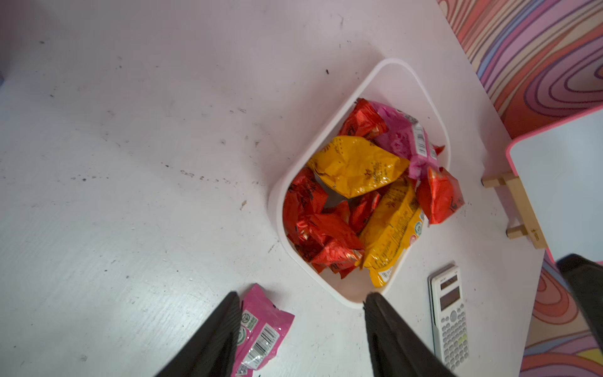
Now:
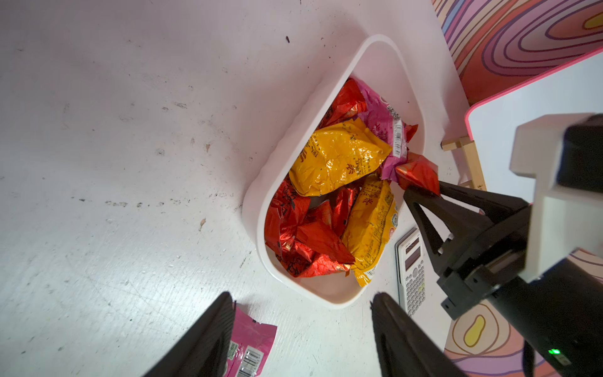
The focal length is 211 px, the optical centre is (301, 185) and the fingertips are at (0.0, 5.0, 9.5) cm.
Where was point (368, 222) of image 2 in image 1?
[387, 223]
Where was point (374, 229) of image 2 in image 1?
[393, 231]
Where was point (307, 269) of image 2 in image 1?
[319, 253]
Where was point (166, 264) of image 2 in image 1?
[212, 231]
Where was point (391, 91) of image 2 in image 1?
[410, 108]
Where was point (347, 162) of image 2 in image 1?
[365, 167]
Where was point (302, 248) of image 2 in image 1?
[316, 232]
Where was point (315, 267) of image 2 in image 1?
[327, 252]
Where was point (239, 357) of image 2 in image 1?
[257, 331]
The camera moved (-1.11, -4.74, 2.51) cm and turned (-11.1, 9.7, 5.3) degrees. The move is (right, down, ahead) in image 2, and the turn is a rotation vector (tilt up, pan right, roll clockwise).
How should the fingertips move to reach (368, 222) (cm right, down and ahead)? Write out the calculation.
In image 1: (387, 223)
Lens distortion: small
With the camera's turn undone = (387, 223) rotated by (11.1, -9.7, -5.3) degrees = (348, 175)
Shift in y = 175 - 222 = -47 px
Pixels from centre = 175 - 185 = -10 px
Depth = (focal length * move down - pixels from centre * move ahead) / shift = (211 * (-4.74) - (-10) * 2.51) / (-47) = (-1000.14 - (-25.1)) / (-47) = -975.04 / (-47) = 20.7 cm
Right of the camera: about 6.5 cm
Down from the camera: about 3.4 cm
Offset = (right, down, depth) - fingertips = (6.5, 3.4, 20.7) - (0.0, 5.0, 9.5) = (6.5, -1.6, 11.2) cm
Between the fingers? no
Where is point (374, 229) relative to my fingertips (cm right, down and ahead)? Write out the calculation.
In image 1: (393, 231)
Lens distortion: small
With the camera's turn undone = (393, 231) rotated by (11.1, -9.7, -5.3) degrees = (353, 182)
Shift in y = 182 - 229 = -47 px
Pixels from centre = 182 - 185 = -3 px
Depth = (focal length * move down - pixels from centre * move ahead) / shift = (211 * (-4.74) - (-3) * 2.51) / (-47) = (-1000.14 - (-7.53)) / (-47) = -992.61 / (-47) = 21.1 cm
Right of the camera: about 7.3 cm
Down from the camera: about 4.1 cm
Offset = (right, down, depth) - fingertips = (7.3, 4.1, 21.1) - (0.0, 5.0, 9.5) = (7.3, -0.9, 11.6) cm
Between the fingers? no
